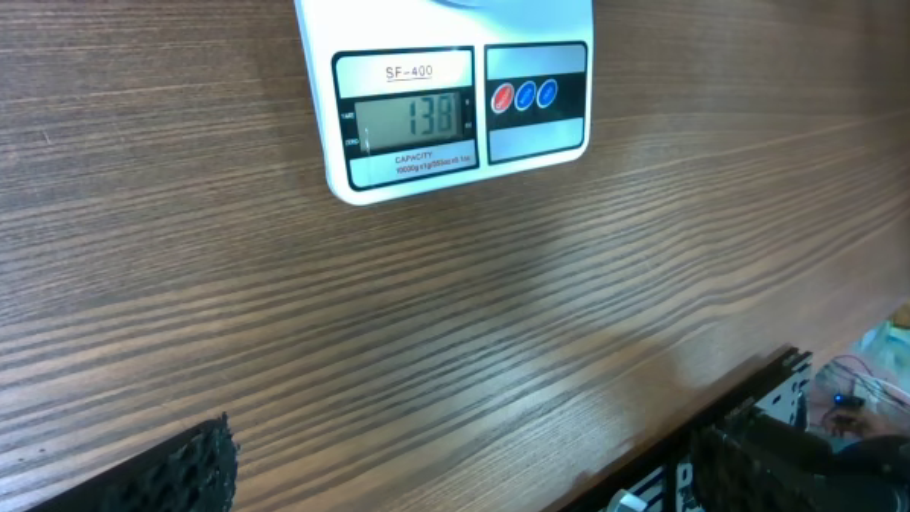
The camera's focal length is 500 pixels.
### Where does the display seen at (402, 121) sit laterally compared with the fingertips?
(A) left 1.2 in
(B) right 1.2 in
A

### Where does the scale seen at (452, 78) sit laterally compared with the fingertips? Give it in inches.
left 0.4 in

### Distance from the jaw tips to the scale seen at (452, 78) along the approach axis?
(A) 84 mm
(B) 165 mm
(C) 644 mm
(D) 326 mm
B

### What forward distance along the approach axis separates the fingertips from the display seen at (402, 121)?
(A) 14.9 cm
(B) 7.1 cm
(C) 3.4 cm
A

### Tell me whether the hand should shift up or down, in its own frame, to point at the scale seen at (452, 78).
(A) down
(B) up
B

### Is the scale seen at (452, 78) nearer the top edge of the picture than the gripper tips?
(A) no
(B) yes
B

